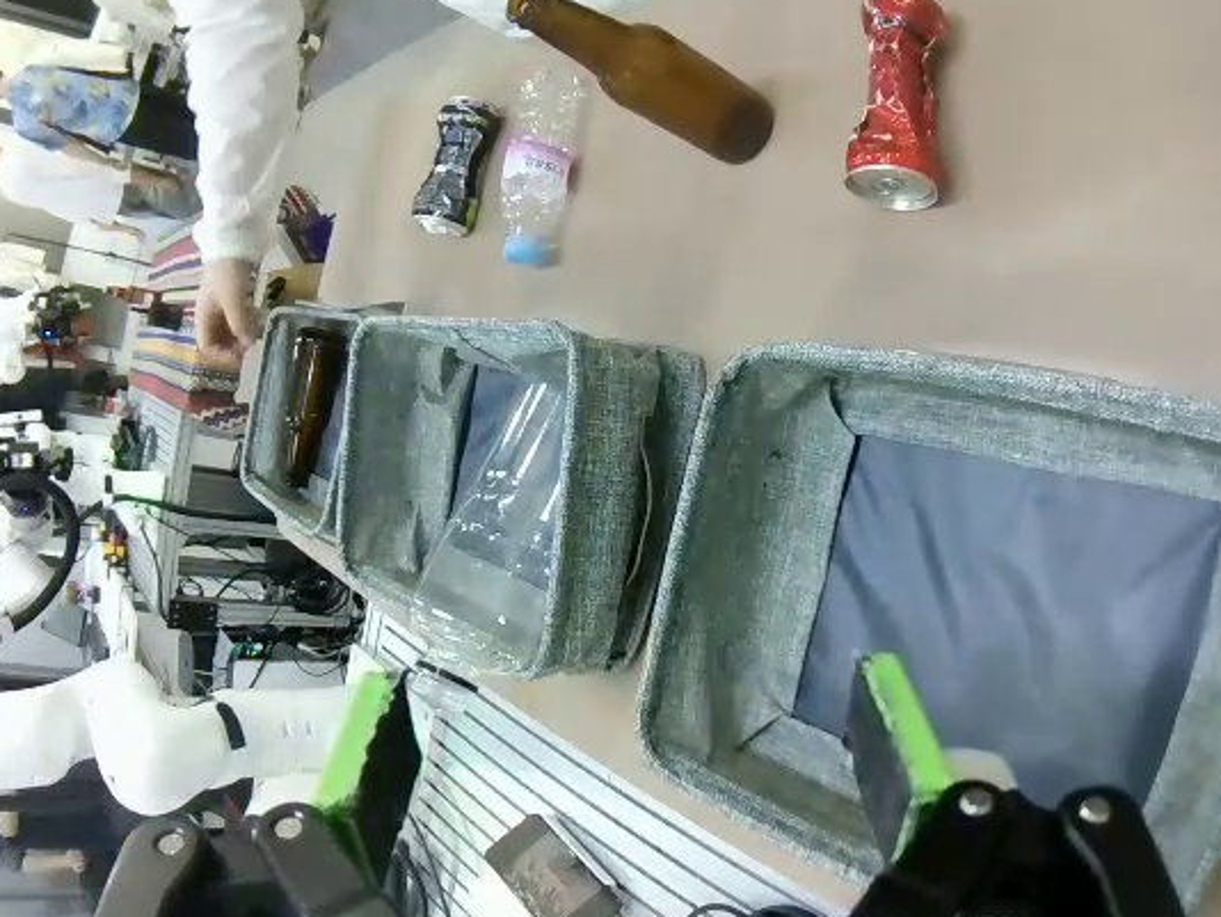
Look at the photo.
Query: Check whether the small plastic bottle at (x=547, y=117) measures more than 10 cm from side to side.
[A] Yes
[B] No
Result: [B]
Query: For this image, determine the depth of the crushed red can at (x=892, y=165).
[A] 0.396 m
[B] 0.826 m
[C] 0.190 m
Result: [A]
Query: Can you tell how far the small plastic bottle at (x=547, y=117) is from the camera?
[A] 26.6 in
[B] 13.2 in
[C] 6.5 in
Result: [A]
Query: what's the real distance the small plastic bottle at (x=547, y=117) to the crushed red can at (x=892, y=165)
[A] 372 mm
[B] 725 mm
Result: [A]
